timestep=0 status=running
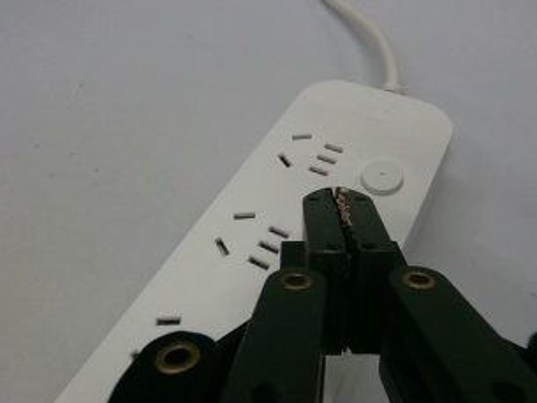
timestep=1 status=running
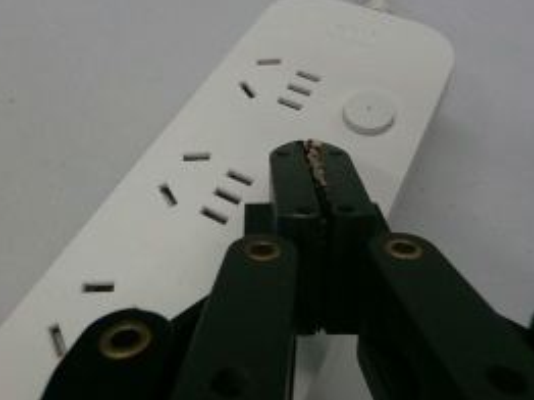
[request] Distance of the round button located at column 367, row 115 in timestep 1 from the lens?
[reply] 12.6 centimetres
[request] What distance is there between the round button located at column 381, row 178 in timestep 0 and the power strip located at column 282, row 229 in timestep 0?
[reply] 4.0 centimetres
